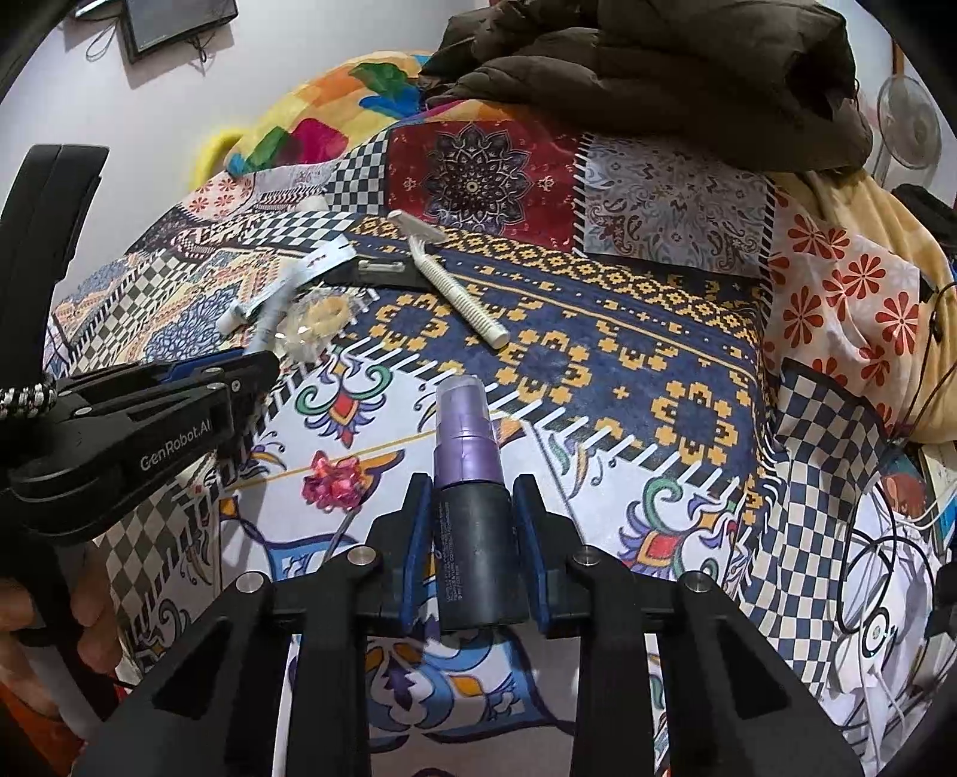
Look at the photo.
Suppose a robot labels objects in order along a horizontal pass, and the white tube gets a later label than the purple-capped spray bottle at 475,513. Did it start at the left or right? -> right
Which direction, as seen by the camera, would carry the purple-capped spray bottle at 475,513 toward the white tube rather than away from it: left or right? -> left
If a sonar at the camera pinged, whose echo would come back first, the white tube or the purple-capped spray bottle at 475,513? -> the purple-capped spray bottle
